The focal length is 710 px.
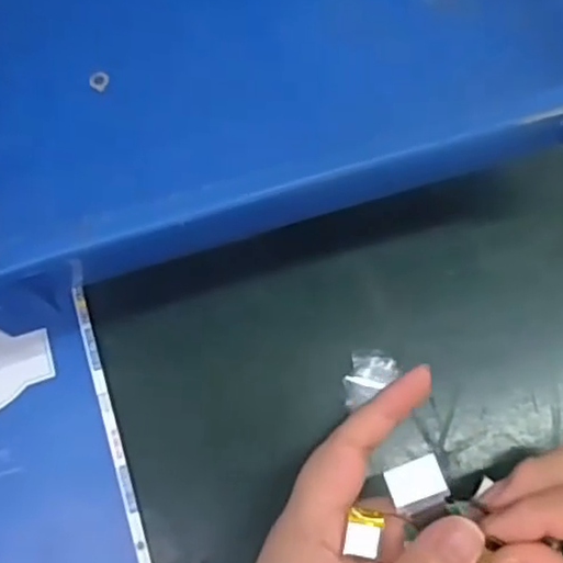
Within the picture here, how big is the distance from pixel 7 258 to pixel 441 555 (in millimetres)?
179

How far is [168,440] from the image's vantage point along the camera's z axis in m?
0.349

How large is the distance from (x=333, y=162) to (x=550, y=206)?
0.554ft

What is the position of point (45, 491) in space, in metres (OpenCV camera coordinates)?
(-0.107, 0.095, 0.341)

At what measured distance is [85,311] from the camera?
0.362 meters

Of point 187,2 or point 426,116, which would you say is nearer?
point 426,116

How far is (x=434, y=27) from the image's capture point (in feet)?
1.044

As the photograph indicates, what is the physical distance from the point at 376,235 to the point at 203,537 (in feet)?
0.555

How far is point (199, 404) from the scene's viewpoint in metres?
0.355

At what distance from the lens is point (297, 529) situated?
10.49 inches

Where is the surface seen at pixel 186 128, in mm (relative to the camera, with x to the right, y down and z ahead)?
(-40, -65, 302)

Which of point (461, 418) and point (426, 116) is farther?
point (461, 418)

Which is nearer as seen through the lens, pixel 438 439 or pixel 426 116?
pixel 426 116

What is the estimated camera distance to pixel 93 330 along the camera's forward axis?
1.180 ft

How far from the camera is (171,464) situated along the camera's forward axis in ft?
1.133

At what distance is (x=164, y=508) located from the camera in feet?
1.112

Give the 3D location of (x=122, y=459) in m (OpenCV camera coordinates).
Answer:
(-0.073, 0.082, 0.343)

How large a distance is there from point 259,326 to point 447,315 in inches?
3.79

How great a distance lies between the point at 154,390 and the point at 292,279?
0.289ft

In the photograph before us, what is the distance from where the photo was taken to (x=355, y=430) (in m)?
0.276
